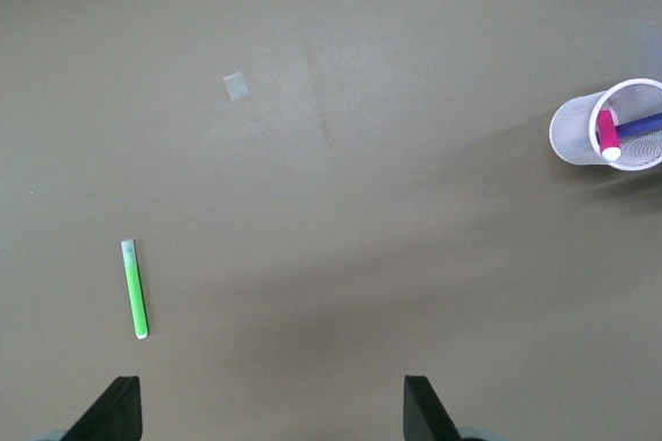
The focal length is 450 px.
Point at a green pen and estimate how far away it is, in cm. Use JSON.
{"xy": [135, 289], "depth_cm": 58.3}
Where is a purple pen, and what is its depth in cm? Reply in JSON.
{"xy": [646, 124], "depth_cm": 47.6}
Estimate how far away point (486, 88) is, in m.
0.535
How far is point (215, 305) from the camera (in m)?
0.587
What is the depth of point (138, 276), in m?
0.585
